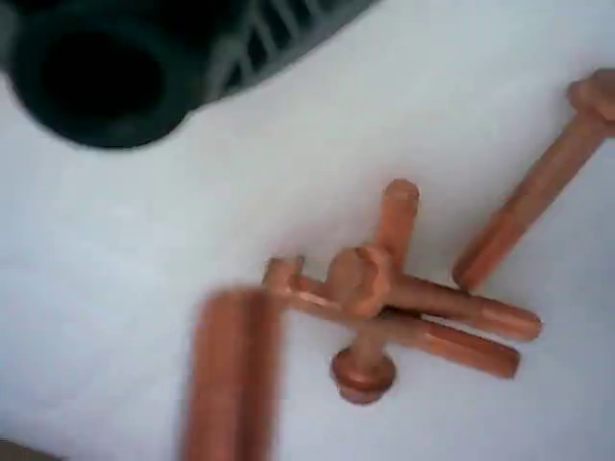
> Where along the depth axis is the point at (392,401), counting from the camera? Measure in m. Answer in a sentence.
In this image, the depth of the point at (392,401) is roughly 0.188 meters.
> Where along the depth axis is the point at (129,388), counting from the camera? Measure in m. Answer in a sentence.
In this image, the depth of the point at (129,388) is roughly 0.195 meters.
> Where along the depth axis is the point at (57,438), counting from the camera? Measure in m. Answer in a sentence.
In this image, the depth of the point at (57,438) is roughly 0.184 meters.
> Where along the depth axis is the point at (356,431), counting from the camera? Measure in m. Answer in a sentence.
In this image, the depth of the point at (356,431) is roughly 0.184 meters.
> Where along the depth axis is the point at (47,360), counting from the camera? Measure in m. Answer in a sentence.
In this image, the depth of the point at (47,360) is roughly 0.185 meters.
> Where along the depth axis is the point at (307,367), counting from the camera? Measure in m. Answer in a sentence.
In this image, the depth of the point at (307,367) is roughly 0.191 meters.
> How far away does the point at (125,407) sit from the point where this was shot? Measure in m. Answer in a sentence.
The point at (125,407) is at a depth of 0.191 meters.
